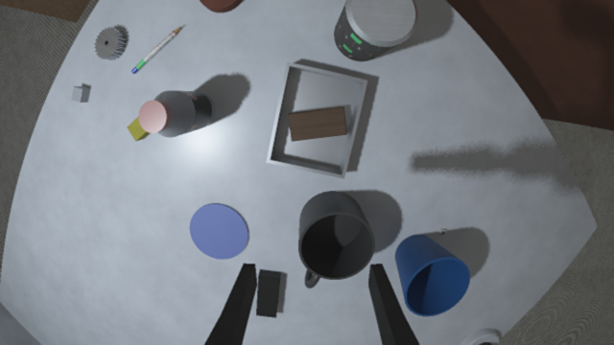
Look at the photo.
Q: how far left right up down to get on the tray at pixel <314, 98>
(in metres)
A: 0.001 right, 0.088 up
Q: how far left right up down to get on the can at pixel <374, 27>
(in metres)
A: 0.052 right, 0.155 up
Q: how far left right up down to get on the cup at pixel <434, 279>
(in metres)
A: 0.174 right, 0.153 down
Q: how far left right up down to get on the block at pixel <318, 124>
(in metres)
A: 0.006 right, 0.058 up
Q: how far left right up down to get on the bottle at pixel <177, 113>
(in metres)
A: 0.129 left, 0.081 up
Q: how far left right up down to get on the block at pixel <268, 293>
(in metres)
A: 0.063 left, 0.180 down
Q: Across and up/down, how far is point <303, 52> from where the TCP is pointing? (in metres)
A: 0.012 left, 0.146 up
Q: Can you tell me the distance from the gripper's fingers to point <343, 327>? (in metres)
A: 0.352
